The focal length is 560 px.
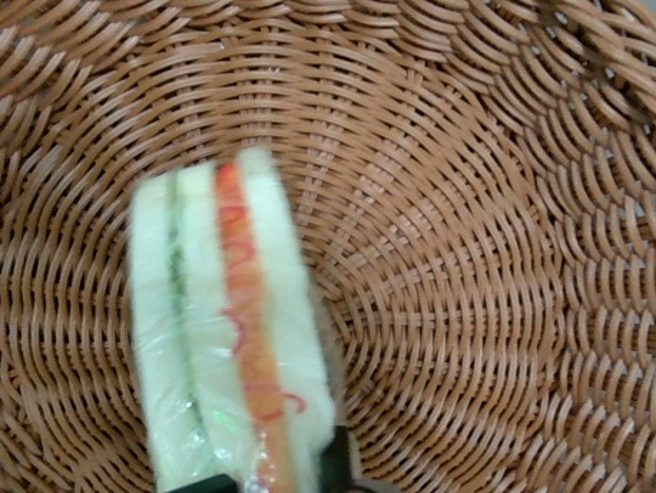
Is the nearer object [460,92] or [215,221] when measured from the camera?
[215,221]

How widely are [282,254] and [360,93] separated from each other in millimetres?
78

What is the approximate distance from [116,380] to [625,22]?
0.21 metres

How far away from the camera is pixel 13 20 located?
0.17 metres

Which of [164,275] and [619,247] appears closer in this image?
[164,275]

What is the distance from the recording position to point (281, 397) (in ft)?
0.46

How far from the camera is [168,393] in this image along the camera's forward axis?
0.466 feet

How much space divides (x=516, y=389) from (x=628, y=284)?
0.06 m

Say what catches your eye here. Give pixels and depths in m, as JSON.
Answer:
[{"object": "sandwich", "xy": [232, 371], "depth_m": 0.141}]

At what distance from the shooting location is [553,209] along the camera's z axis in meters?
0.20

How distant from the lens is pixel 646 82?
0.506ft

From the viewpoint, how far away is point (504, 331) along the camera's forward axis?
208mm

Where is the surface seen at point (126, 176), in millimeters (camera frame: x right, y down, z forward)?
(-73, -25, 202)

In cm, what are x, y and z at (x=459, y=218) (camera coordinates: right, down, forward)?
(4.8, -1.0, 20.6)

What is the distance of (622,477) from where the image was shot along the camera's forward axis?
186 millimetres

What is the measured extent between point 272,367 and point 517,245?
0.11 meters

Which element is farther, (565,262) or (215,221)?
(565,262)

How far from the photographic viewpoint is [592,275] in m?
0.20
